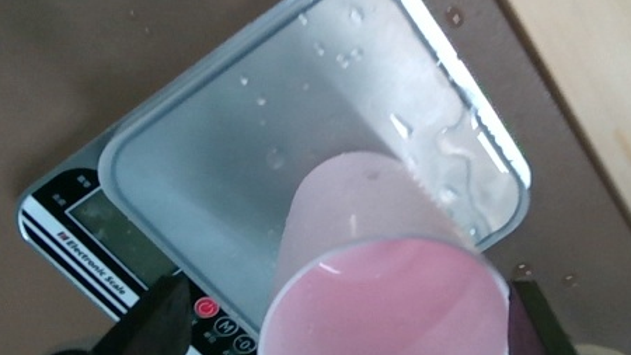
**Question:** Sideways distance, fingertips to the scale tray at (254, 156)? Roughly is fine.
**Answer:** 44 millimeters to the left.

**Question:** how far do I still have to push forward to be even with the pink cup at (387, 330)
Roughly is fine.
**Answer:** 31 millimeters.

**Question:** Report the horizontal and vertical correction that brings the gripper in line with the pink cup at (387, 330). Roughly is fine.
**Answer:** 11 millimeters to the right, then 23 millimeters down.

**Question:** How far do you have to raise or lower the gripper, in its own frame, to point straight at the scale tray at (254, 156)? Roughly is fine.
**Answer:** 35 millimeters up.

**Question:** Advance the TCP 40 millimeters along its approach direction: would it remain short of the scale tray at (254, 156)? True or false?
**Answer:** True.

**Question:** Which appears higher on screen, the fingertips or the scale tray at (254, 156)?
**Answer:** The scale tray at (254, 156).

